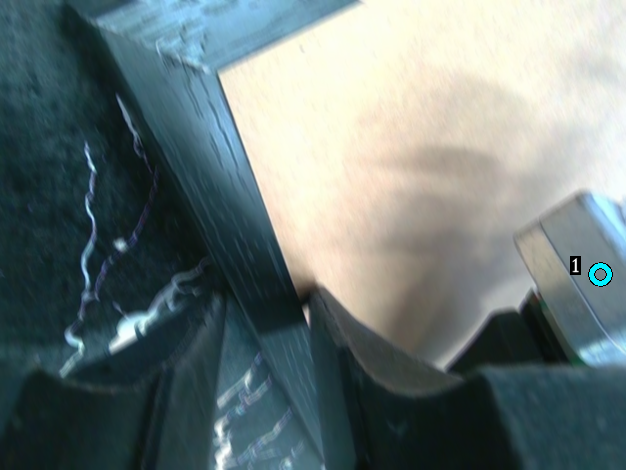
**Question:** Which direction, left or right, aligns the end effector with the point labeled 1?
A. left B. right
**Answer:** B

